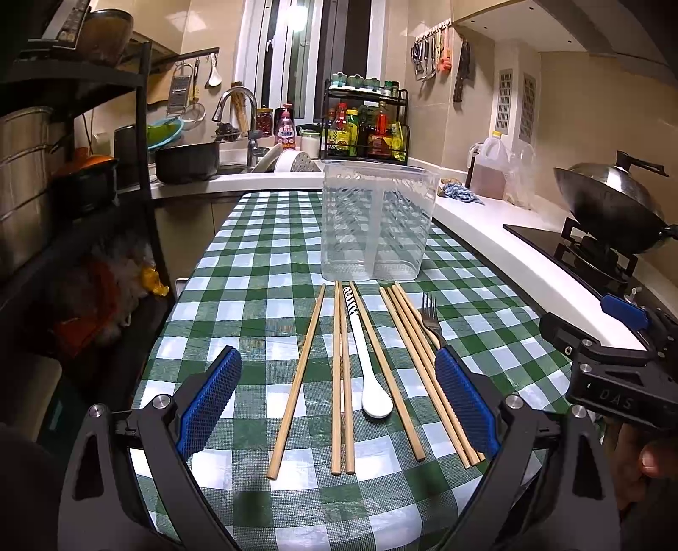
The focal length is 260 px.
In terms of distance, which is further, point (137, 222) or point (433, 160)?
point (433, 160)

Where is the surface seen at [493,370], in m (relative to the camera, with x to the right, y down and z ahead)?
(0.156, 0.097, 0.220)

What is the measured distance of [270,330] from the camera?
0.841ft

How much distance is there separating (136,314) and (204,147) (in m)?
0.573

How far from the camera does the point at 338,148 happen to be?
107.1 centimetres

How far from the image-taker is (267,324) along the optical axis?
26.4 cm

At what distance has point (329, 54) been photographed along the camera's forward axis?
39.98 inches

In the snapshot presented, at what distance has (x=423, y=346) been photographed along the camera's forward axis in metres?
0.248

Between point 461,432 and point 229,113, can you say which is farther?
point 229,113

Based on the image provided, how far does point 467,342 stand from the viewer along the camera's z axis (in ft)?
0.840

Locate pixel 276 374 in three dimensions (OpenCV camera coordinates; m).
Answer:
(-0.055, 0.085, 0.210)

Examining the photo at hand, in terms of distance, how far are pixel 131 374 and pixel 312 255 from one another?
61.0 cm

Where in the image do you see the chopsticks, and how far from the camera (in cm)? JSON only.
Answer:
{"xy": [337, 373], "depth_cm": 21.3}

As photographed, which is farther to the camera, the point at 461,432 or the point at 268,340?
the point at 268,340

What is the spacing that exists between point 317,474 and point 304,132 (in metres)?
1.327

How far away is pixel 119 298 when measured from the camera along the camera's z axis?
58.6 cm

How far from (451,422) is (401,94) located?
1.362 metres

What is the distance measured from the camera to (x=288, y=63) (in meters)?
1.020
